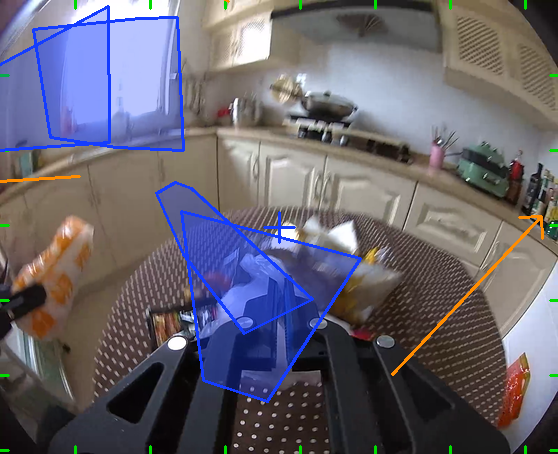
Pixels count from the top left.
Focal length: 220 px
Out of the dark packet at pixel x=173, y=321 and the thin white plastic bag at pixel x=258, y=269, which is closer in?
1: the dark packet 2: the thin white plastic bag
2
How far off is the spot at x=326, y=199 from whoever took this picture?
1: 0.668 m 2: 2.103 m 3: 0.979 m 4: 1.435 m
3
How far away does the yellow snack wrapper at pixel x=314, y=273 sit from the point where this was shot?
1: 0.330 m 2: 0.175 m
2
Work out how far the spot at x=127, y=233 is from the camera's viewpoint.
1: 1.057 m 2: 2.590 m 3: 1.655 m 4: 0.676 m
1
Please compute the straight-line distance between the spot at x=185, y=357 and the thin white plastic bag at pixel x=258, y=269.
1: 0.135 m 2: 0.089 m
2
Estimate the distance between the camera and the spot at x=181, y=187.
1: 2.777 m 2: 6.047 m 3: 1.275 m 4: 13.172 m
3
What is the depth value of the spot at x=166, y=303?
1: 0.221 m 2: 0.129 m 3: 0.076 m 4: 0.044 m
1
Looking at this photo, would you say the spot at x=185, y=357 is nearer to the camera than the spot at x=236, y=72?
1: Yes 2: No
1
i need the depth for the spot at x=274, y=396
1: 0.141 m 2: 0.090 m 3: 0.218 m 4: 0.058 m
1
